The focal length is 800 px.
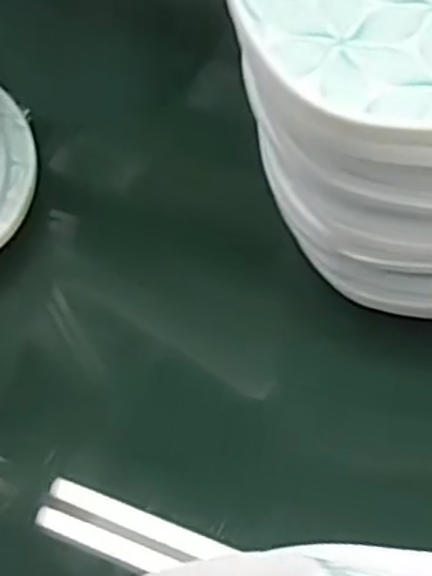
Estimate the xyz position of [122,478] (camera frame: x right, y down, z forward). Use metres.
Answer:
(-0.141, 0.290, 1.220)

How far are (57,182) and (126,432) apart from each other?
0.50m

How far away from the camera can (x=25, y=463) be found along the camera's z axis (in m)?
1.18

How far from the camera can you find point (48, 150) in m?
0.80

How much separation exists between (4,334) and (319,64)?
0.30 m

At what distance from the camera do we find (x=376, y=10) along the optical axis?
26.3cm

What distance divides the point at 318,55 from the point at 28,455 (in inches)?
40.43

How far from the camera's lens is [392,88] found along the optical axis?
24.5 centimetres

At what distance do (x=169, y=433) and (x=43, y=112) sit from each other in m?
0.59

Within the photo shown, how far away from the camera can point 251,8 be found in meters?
0.26

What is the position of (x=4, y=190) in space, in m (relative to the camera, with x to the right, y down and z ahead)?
(-0.107, -0.049, 0.416)

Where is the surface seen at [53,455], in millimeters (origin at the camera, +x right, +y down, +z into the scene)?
(-237, 246, 1187)

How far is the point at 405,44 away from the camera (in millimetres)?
255

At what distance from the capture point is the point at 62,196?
838 mm

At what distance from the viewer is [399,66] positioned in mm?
251

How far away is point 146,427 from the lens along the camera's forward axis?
1.21m
